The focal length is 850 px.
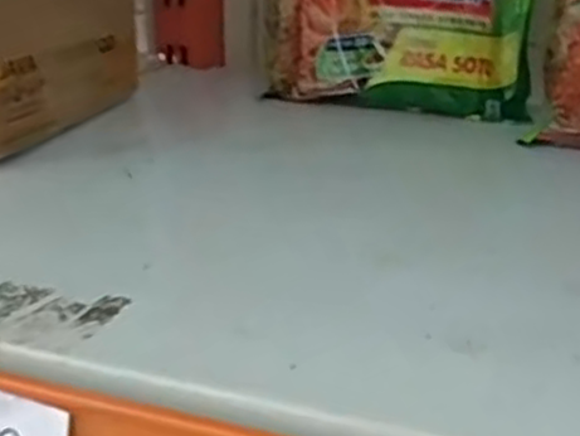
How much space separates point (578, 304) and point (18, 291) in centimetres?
17.6

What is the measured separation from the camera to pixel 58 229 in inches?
12.60

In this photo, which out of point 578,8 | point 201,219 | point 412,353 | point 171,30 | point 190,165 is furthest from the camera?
point 171,30

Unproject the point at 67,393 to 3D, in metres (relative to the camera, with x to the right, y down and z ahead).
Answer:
(-0.057, 0.045, 0.231)

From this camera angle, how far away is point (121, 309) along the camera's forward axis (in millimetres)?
266

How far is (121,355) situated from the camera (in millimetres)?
241

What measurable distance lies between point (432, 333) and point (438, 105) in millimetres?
240

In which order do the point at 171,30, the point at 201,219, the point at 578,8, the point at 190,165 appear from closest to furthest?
the point at 201,219, the point at 190,165, the point at 578,8, the point at 171,30

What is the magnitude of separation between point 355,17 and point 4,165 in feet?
0.659

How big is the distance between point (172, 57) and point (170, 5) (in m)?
0.033

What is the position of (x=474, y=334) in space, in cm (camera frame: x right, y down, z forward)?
(5.5, 3.5, 25.0)

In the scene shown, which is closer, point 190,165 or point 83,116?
point 190,165

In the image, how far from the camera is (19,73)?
39.8cm

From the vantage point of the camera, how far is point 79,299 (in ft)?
0.891

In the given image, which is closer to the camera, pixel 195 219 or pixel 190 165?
pixel 195 219

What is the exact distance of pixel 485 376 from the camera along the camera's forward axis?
23.0cm

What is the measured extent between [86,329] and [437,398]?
10.3 cm

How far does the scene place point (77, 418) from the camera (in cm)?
23.0

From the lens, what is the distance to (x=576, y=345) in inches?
9.54

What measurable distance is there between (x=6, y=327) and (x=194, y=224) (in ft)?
0.284

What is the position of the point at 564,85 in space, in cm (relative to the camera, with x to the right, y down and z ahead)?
(13.8, -6.7, 41.6)

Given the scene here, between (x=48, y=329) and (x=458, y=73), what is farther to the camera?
(x=458, y=73)

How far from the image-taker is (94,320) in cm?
25.9
